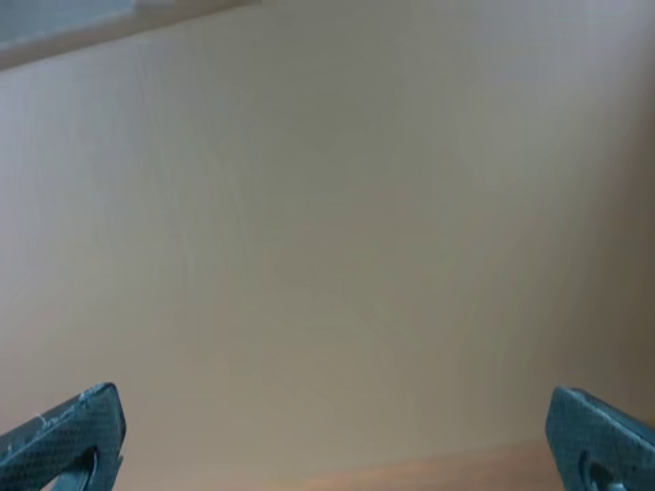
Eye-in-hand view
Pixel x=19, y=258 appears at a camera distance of 71.3 centimeters.
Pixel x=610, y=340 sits 65.2 centimeters from the camera.
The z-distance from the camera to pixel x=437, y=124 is 60.5 centimeters.
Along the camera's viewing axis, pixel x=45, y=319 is 73.1 centimeters out.
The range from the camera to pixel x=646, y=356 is 65.1 centimeters.
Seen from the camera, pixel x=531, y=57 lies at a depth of 57.6 centimeters.
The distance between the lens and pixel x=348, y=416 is 72.2 centimeters.
